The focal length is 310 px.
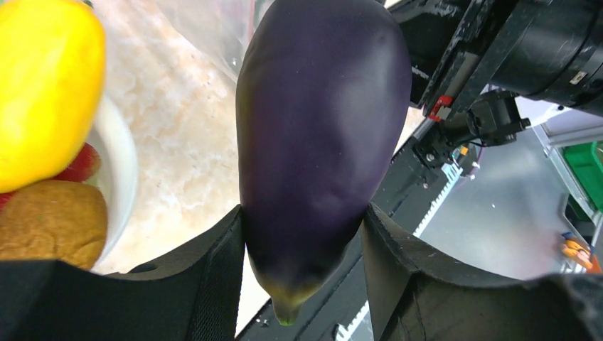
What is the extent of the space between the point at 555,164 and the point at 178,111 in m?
0.896

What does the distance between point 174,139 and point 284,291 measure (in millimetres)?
299

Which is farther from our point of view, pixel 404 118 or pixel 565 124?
pixel 565 124

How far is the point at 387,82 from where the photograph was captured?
0.113 m

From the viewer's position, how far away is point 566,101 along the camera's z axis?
17.8 centimetres

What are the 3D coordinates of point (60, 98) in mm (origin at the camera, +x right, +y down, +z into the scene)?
(-135, -40, 166)

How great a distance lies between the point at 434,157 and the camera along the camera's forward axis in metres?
0.561

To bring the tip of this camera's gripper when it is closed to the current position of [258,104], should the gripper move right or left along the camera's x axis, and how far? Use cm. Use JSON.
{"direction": "left", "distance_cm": 1.8}

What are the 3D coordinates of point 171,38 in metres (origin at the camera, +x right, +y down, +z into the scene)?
(-0.171, -0.168, 0.385)

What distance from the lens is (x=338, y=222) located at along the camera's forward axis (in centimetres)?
12.4

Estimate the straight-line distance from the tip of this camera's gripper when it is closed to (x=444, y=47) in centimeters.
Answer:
12.9

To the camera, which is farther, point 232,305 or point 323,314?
point 323,314

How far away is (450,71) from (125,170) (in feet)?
0.727

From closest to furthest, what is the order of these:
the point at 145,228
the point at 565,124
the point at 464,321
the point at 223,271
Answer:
1. the point at 464,321
2. the point at 223,271
3. the point at 145,228
4. the point at 565,124

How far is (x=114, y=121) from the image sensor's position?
0.709ft

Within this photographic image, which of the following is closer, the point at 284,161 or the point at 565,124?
the point at 284,161

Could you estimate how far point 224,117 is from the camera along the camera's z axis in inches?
15.91

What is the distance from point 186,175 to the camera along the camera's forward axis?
374 millimetres

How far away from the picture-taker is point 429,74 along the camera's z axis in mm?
194

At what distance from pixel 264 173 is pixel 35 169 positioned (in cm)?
14.4

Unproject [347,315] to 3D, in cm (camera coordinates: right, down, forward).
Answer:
(5.9, 21.0, 44.3)

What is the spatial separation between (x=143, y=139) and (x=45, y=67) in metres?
0.205

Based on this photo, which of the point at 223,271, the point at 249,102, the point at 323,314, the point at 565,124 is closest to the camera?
the point at 223,271

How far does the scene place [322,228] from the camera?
12.3 cm

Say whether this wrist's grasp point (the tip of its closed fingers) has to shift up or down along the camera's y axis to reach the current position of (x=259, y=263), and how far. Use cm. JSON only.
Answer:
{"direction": "down", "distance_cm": 2.0}

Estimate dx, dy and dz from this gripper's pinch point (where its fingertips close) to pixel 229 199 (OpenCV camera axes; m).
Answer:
(-0.099, 0.017, 0.245)

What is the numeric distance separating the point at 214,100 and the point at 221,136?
1.88 inches
